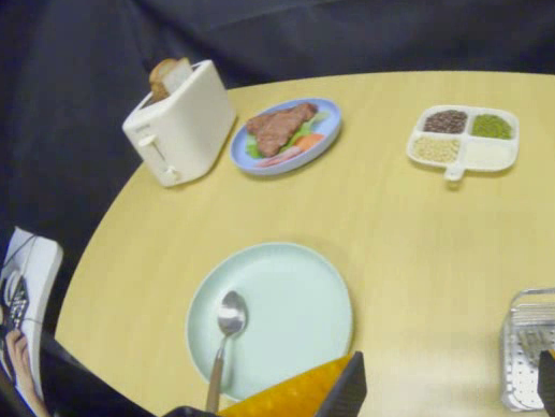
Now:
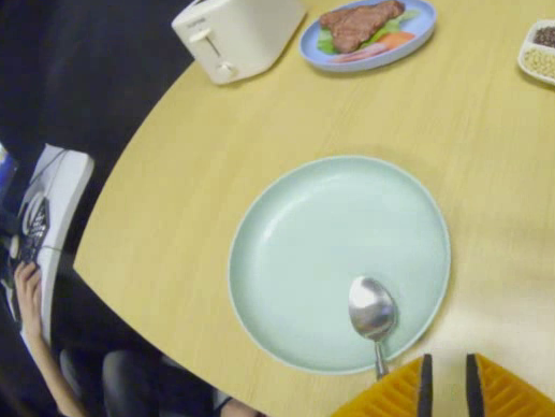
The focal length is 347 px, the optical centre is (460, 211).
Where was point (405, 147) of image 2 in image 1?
[316, 234]
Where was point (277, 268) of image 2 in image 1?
[225, 335]
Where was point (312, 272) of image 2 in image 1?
[252, 337]
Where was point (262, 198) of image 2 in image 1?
[208, 280]
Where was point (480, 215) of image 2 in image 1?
[377, 282]
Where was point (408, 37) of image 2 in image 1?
[318, 138]
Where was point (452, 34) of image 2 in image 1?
[356, 131]
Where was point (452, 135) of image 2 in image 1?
[353, 220]
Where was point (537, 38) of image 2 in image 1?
[426, 125]
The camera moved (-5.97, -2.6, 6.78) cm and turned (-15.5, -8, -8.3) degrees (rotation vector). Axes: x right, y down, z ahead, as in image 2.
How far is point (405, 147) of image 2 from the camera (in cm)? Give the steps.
Same point in image 1: (316, 234)
Lens distortion: too large to triangulate
Depth: about 34.9 cm
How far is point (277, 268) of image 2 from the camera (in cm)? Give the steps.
Same point in image 1: (225, 335)
Lens distortion: too large to triangulate
Depth: about 28.3 cm
